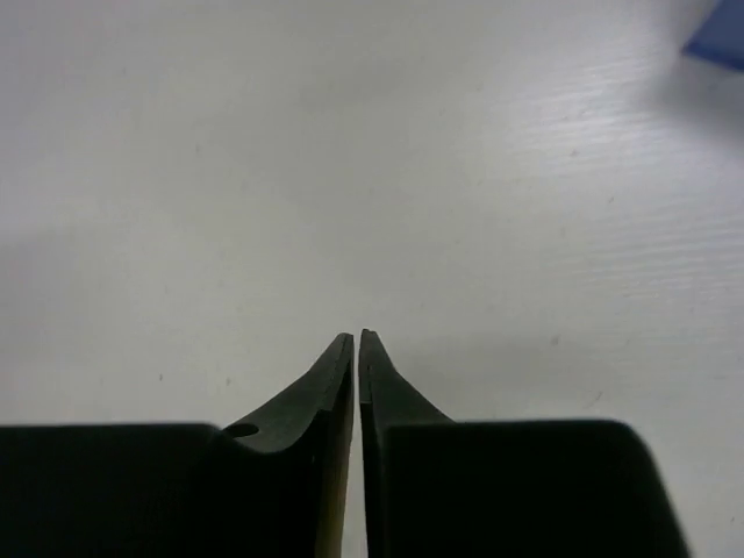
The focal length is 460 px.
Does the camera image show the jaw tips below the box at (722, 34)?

Yep

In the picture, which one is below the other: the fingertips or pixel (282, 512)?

Pixel (282, 512)

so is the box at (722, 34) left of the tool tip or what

Nope

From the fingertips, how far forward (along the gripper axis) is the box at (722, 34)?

102 millimeters

